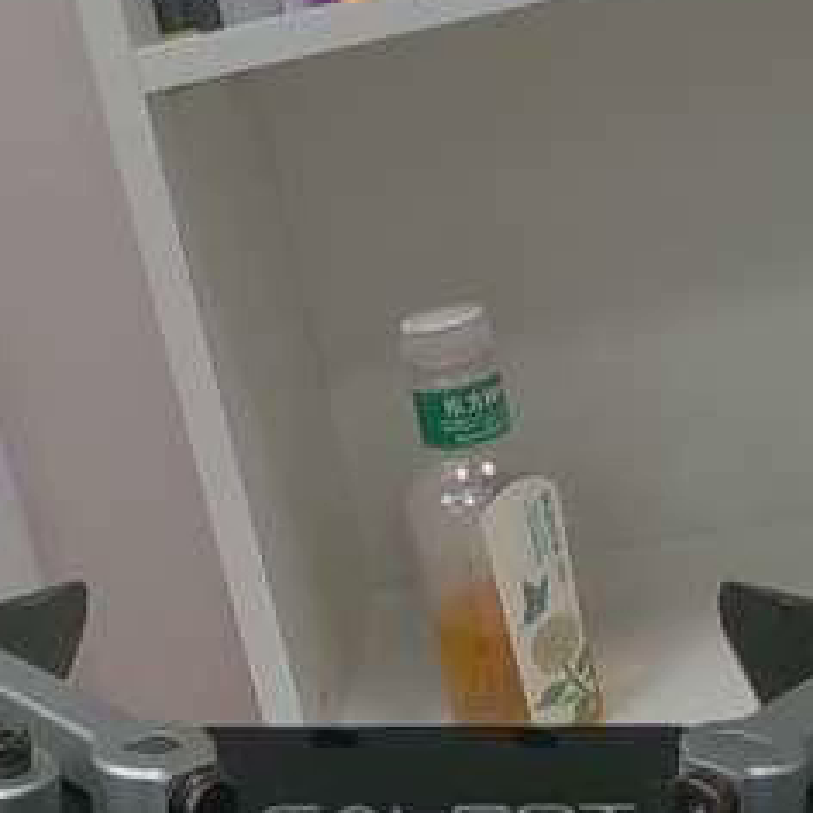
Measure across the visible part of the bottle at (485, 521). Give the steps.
Real span ≈ 6.2 cm
Edge pixels: (415, 537), (556, 506)
Apparent span = sqrt((556 - 415)^2 + (537 - 506)^2) = 144 px
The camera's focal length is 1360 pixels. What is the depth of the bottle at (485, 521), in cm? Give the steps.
Distance = focal length * real span / apparent span = 1360 * 6.2 / 144 = 58.6 cm
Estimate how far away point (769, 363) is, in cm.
77.3
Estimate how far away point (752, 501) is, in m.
0.790
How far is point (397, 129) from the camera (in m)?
0.769
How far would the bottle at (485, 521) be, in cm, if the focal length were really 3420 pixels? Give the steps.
Distance = focal length * real span / apparent span = 3420 * 6.2 / 144 = 147.2 cm
